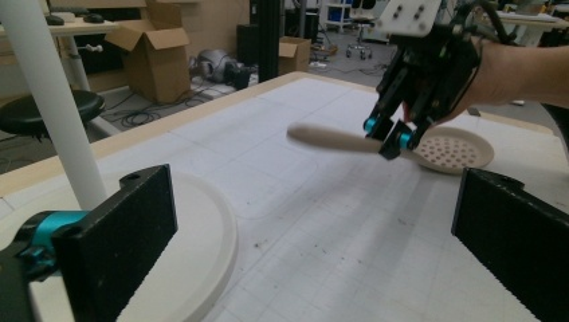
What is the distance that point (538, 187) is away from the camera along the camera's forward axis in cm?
35.9

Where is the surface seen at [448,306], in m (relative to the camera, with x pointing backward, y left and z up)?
(-0.215, -0.122, -0.108)

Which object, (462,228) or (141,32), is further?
(141,32)

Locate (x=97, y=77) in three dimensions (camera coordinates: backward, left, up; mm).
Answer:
(-2241, 1453, 651)

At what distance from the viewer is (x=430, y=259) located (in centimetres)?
25.2

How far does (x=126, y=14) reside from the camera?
88.47 inches

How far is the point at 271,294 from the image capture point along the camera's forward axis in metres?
0.216

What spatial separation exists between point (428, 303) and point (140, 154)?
0.352 meters

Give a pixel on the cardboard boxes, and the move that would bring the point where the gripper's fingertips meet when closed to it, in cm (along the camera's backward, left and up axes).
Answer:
(159, 57), offset (-190.8, 88.6, 73.4)

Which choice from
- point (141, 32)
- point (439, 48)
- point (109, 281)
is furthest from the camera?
point (141, 32)

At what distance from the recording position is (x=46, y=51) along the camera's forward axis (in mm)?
159

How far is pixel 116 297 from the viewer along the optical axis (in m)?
0.063

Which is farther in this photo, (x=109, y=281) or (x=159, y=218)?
(x=159, y=218)

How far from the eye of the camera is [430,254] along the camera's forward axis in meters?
0.257

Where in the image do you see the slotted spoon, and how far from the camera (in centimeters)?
[376, 142], 29.0 centimeters

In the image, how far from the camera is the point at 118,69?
92.81 inches

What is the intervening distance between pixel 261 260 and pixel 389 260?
11.0 cm

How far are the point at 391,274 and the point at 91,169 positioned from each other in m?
0.239

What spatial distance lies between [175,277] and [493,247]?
202 millimetres
